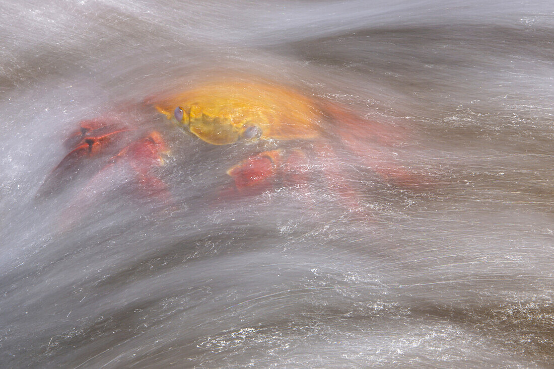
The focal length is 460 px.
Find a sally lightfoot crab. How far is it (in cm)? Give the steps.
Pixel: (249, 125)
Edges: (66, 144), (404, 138)
Size in the image = sqrt((404 - 66)^2 + (144 - 138)^2) = 338 px
Real size: about 15.0 cm
Depth = focal length * real size / size in the image = 460 * 15.0 / 338 = 20.4 cm
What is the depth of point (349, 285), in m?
0.20
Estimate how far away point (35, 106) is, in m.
0.21
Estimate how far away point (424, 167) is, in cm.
20.1
